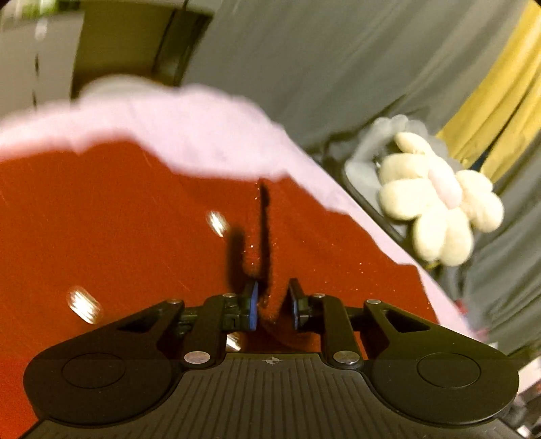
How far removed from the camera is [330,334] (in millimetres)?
74

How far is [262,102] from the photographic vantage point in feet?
3.672

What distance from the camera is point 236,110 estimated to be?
44.1 centimetres

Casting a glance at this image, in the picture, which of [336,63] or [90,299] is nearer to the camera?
[90,299]

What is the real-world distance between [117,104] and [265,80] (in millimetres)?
960

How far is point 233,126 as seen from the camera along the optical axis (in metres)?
0.389

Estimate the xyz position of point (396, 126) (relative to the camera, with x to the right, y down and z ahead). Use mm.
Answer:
(468, -374, 825)

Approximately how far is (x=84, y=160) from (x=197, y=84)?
53.06 inches

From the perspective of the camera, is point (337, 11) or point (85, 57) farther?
point (85, 57)

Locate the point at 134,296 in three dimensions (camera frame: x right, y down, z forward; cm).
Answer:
(-9.1, 4.6, 14.5)

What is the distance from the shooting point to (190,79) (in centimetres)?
126.1

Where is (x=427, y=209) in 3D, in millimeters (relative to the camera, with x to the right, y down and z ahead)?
(463, -49, 659)

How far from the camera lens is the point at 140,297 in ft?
0.482

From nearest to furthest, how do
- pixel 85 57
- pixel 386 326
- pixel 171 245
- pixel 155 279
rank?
pixel 386 326
pixel 155 279
pixel 171 245
pixel 85 57

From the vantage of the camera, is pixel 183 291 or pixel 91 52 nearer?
pixel 183 291

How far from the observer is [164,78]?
141.4cm

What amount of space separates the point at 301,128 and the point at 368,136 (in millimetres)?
354

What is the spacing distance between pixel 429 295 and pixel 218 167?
1.364 ft

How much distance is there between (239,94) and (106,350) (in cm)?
131.5

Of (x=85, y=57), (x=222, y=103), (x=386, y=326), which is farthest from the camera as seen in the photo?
(x=85, y=57)

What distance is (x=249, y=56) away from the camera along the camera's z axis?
41.41 inches

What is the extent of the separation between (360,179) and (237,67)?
87.0 centimetres

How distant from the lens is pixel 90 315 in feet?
0.391
